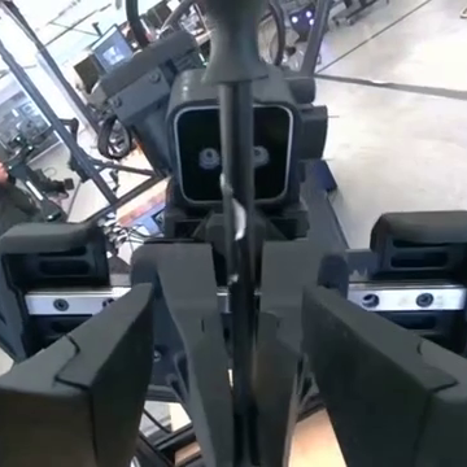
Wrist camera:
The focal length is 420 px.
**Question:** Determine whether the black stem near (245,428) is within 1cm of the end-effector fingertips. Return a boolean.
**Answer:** False

